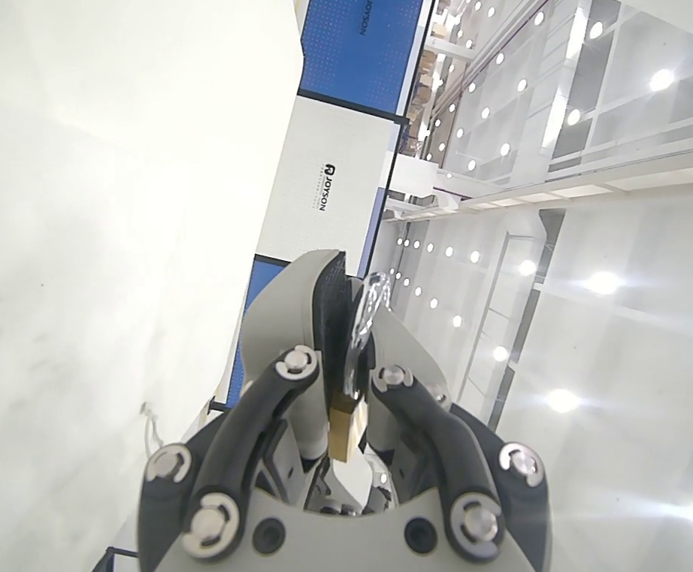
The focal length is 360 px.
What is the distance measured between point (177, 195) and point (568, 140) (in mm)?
8320

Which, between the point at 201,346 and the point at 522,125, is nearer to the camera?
the point at 201,346

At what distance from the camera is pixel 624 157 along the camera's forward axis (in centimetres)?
583.9

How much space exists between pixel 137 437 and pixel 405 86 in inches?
125.55

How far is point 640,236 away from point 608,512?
477.3 cm

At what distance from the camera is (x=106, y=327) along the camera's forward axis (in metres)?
0.222

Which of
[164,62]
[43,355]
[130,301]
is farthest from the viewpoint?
[130,301]

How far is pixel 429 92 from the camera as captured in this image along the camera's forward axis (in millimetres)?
8730

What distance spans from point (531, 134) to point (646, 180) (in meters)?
2.486

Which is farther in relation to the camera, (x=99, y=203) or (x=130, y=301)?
(x=130, y=301)

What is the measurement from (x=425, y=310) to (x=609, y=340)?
4.523 meters

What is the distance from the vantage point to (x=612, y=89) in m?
5.990

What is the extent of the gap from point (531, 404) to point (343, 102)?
706.6 cm

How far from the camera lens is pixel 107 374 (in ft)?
0.782

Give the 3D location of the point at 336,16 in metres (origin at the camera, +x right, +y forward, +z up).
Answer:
(-0.082, 2.781, 2.127)

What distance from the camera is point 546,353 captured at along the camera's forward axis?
7.149 m

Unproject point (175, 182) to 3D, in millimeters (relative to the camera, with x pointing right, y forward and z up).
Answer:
(-124, 259, 75)

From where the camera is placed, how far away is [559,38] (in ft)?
22.209

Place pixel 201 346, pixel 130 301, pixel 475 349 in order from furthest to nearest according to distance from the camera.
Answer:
pixel 475 349, pixel 201 346, pixel 130 301

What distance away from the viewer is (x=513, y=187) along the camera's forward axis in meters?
7.711

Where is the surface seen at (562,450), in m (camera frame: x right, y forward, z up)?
(4.111, 6.585, -3.134)

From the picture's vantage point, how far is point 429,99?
898.0 cm

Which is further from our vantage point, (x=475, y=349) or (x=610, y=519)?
(x=475, y=349)
